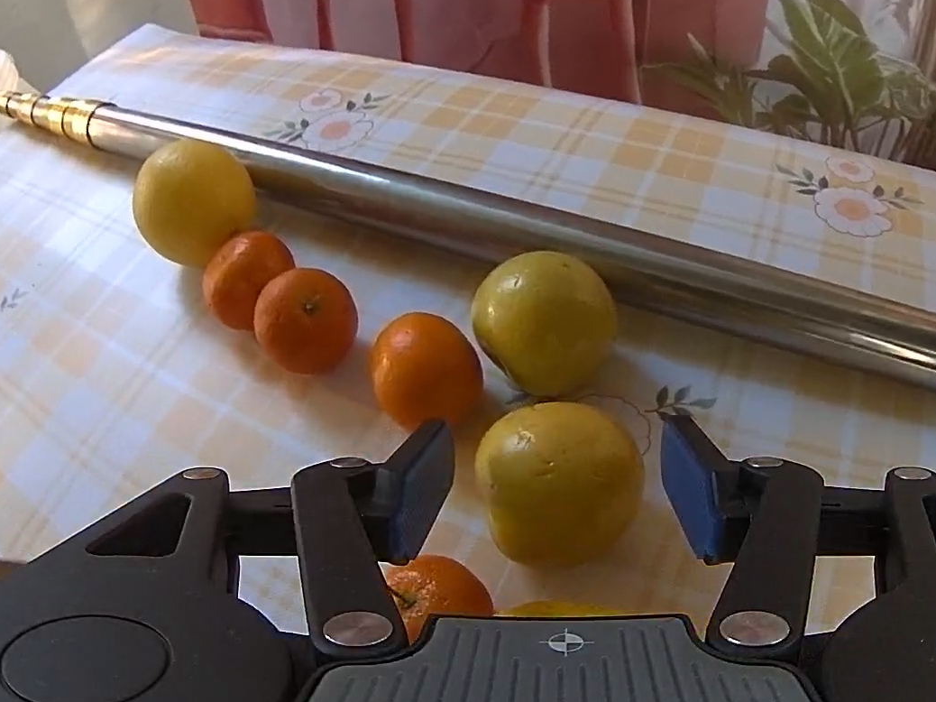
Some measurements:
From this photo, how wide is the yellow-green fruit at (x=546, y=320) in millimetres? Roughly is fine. Probably around 45 millimetres.
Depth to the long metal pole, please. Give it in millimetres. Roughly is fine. The camera is 232 millimetres from the long metal pole.
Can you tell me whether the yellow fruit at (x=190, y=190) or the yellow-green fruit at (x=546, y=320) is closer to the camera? That would be the yellow-green fruit.
